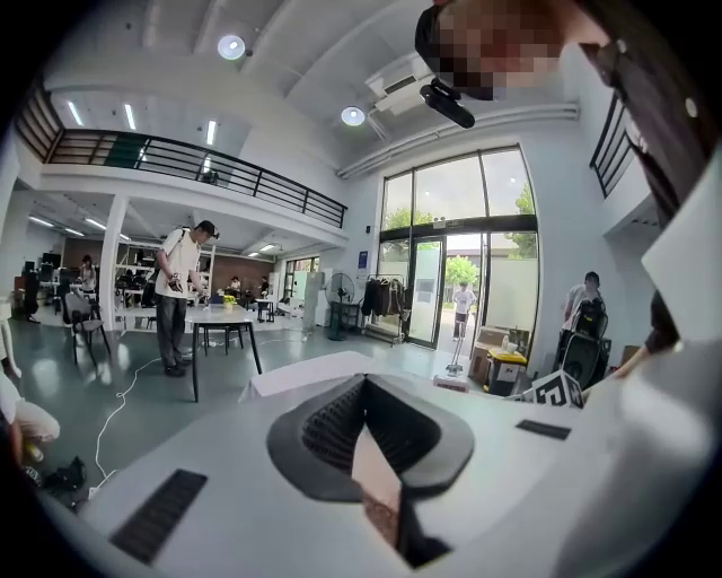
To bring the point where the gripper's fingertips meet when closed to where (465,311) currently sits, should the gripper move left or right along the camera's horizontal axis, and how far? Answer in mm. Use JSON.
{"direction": "right", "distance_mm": 2065}

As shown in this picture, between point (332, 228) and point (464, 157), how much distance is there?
3757 mm

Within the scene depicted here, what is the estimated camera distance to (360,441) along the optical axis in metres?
0.37

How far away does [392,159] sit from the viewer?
150.40 inches

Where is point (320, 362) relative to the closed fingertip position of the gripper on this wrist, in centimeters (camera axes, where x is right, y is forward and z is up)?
(-22.0, 74.0, -33.8)

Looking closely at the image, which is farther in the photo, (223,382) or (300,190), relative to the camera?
(300,190)

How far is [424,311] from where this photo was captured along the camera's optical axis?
11.844 feet

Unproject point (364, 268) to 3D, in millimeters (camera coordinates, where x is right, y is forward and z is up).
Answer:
(107, 4444, 563)

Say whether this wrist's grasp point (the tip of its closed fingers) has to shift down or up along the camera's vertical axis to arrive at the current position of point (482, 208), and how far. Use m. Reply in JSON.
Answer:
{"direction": "up", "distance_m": 1.687}

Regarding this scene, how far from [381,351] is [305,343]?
5.102ft

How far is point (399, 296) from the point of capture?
3.68 meters

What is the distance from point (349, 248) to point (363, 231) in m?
0.67

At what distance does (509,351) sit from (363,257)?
12.182 feet

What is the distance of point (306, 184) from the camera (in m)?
4.12

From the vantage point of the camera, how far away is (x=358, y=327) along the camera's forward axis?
4.43 m

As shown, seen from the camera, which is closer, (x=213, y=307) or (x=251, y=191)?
(x=213, y=307)

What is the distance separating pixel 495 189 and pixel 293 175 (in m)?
4.76

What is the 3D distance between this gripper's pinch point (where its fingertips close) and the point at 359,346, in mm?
3501

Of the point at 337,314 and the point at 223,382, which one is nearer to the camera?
the point at 223,382

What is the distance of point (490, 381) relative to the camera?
1704 mm

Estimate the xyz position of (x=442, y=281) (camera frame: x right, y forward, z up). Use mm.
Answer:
(1726, 3379, 164)

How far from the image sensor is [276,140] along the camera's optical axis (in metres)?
3.29

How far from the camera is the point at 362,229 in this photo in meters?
4.57

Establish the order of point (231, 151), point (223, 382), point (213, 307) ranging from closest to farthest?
point (223, 382), point (213, 307), point (231, 151)

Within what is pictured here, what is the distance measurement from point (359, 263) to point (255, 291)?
4.92 m

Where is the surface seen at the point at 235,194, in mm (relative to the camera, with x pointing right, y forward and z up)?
(-2507, 2681, 1894)

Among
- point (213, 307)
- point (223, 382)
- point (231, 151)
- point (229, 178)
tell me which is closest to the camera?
point (223, 382)
